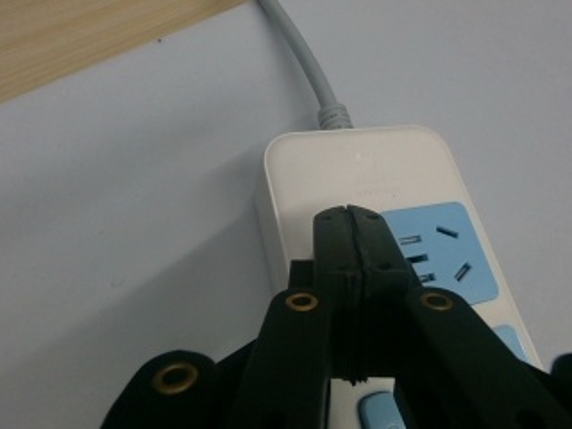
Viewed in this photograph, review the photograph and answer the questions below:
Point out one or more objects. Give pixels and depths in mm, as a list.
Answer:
- power strip (433, 204): 126 mm

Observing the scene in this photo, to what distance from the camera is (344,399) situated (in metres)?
0.08

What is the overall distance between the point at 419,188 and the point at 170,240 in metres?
0.09

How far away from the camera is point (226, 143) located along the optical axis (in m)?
0.16

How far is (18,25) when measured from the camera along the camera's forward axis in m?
0.19

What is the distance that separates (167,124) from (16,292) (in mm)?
76

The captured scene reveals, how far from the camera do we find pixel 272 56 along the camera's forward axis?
0.587 feet

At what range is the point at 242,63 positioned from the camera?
17.4 cm

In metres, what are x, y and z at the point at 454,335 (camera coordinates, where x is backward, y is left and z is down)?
(-0.062, -0.028, 0.020)

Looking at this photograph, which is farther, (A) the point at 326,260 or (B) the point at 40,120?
(B) the point at 40,120

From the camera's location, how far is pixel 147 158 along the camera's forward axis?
0.484ft

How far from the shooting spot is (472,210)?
12.9cm

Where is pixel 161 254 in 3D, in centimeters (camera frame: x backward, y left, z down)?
(-13.4, 4.2, 1.4)

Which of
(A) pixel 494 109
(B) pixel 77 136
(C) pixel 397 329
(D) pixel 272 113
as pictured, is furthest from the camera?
(A) pixel 494 109

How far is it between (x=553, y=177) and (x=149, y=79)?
19.2 centimetres

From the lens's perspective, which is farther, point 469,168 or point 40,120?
point 469,168

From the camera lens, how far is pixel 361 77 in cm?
18.5
